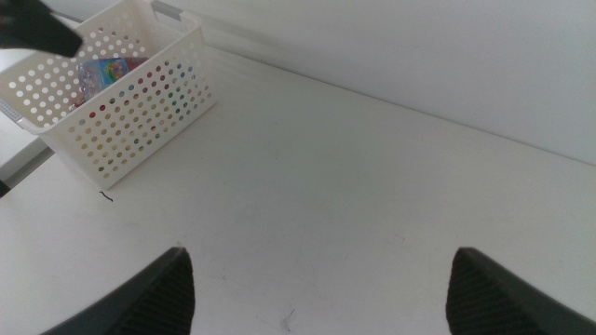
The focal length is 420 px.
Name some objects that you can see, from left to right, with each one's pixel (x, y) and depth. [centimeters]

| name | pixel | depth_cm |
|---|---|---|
| colorful plastic package | [95, 75] | 60.0 |
| white plastic basket | [104, 139] | 54.6 |

